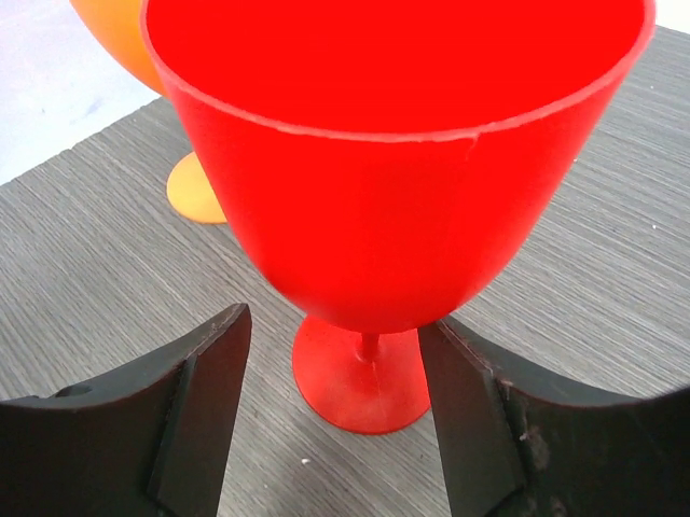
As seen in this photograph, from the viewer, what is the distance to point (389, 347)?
8.09 inches

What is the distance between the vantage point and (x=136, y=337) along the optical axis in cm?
21.4

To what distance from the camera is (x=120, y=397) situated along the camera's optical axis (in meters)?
0.067

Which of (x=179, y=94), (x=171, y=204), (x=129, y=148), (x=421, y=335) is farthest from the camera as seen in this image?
(x=129, y=148)

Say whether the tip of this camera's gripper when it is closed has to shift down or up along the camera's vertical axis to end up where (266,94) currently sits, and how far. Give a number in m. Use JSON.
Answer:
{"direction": "up", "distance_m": 0.063}

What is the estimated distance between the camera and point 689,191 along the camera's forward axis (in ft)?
0.878

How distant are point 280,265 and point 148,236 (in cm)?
19.6

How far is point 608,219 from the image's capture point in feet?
0.838

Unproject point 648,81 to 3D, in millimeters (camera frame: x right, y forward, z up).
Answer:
(249, 337, 147)

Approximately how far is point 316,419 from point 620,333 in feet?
0.518

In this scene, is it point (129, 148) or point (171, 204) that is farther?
point (129, 148)

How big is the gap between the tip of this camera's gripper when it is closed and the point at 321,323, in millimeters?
65

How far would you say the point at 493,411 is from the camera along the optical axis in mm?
80

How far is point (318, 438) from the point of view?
18.5 cm

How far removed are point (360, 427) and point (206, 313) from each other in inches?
3.84

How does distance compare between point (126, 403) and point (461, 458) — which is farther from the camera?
point (461, 458)

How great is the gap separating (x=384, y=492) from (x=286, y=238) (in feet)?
0.467

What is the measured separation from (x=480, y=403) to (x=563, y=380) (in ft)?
0.055

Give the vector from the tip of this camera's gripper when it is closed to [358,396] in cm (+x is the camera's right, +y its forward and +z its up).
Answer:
(1.1, 4.4, -4.3)

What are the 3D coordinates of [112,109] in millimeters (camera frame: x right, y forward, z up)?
(-202, 375, 138)

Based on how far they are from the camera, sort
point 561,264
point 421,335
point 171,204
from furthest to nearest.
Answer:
point 171,204
point 561,264
point 421,335

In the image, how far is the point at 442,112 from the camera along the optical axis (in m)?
0.120

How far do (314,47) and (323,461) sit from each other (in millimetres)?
157

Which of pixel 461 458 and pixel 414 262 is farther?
pixel 461 458

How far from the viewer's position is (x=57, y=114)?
1.129 feet

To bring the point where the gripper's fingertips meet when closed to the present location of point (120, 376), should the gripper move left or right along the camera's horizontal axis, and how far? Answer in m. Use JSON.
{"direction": "left", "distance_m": 0.041}

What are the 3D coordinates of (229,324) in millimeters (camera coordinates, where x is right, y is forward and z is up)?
(-32, 124, -18)
